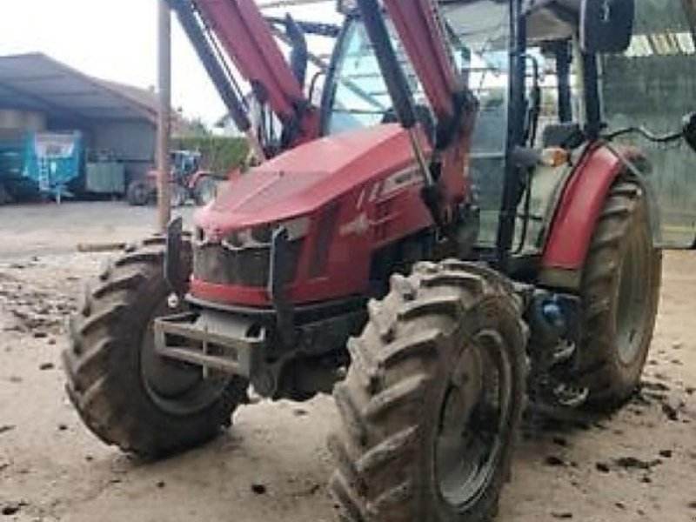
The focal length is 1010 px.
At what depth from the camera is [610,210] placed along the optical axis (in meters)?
5.21

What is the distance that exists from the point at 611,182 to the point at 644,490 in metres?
1.65

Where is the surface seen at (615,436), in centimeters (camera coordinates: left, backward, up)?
(-138, -521, -90)

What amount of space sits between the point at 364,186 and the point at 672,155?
939 cm

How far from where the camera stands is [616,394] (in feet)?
17.8

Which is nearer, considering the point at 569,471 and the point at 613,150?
the point at 569,471

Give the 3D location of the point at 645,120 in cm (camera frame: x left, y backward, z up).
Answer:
(-359, -1219, 170)

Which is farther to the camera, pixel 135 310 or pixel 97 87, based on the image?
pixel 97 87

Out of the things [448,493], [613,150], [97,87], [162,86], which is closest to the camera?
[448,493]

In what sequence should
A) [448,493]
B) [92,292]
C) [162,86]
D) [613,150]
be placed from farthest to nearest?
[162,86], [613,150], [92,292], [448,493]

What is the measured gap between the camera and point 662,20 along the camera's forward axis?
12.1 m

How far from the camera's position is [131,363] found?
177 inches

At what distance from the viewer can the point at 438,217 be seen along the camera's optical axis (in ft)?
14.6

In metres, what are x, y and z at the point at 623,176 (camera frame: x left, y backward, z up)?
(-1.49, -5.46, 0.46)

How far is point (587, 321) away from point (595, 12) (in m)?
1.59

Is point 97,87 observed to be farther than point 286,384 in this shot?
Yes

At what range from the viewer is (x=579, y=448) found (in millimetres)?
4980

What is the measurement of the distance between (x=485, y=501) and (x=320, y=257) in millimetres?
1150

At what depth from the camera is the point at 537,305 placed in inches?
185

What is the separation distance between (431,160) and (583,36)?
0.83 meters

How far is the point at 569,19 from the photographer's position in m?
5.27

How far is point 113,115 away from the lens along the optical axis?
28.0 m

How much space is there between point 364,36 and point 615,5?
1482mm
